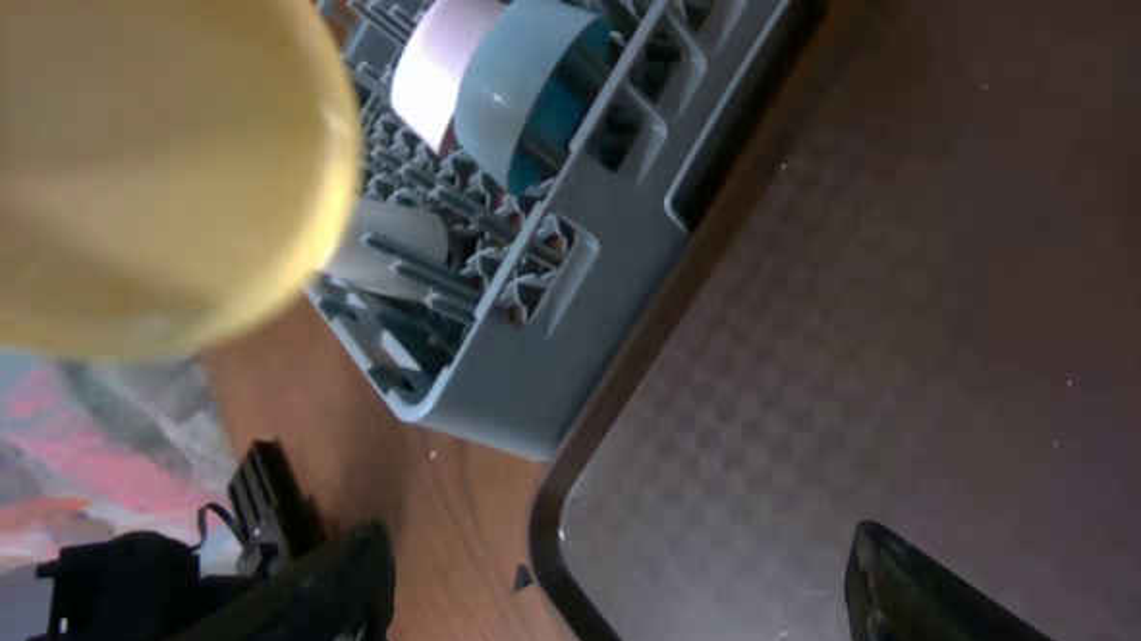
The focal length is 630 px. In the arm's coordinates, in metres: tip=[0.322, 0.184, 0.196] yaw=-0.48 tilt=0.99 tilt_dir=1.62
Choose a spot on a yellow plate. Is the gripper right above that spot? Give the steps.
Yellow plate: pixel (182, 122)
Spot straight below the gripper: (928, 585)
Error right in the picture ≈ -0.181 m
Error up in the picture ≈ 0.159 m
Picture right, in the arm's axes = (cos(yaw), sin(yaw)) = (cos(-0.48), sin(-0.48)) = (0.887, -0.462)
Picture up, in the arm's axes = (-sin(yaw), cos(yaw)) = (0.462, 0.887)
Move = error right × picture right + error up × picture up = -0.181 × (0.887, -0.462) + 0.159 × (0.462, 0.887) = (-0.087, 0.225) m
Target = tip + move = (0.322, 0.184) + (-0.087, 0.225) = (0.235, 0.409) m
Distance to move = √((-0.087)² + 0.225²) = 0.241 m
Lined up (within 0.02 m)? 0.241 ≥ 0.02, so no
